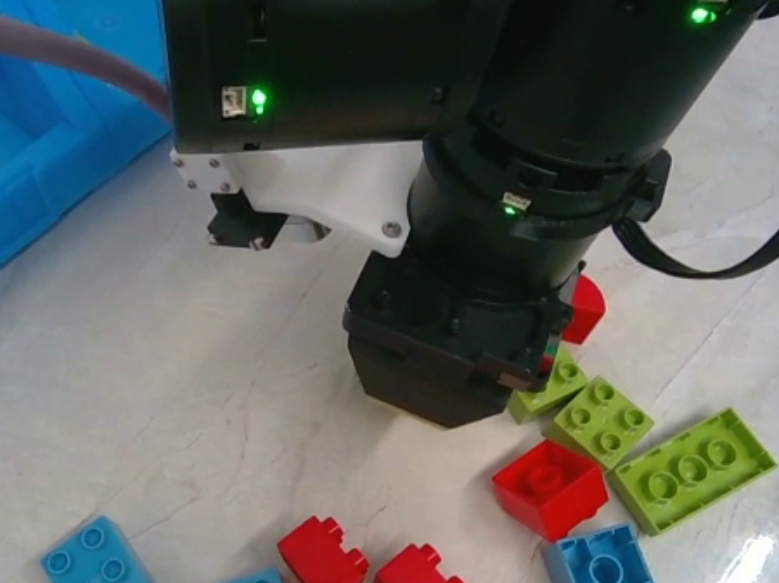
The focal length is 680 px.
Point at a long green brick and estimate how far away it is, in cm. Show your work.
Pixel: (715, 457)
Edge pixels: (674, 438), (711, 503)
Apparent span = √((711 − 674)² + (503 − 438)²) = 75 px
Real span ≈ 3.1 cm
Depth = focal length × real span ÷ apparent span = 680 × 3.1 ÷ 75 = 28.1 cm
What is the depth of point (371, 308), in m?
0.20
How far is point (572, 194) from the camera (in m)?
0.17
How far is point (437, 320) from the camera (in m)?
0.20
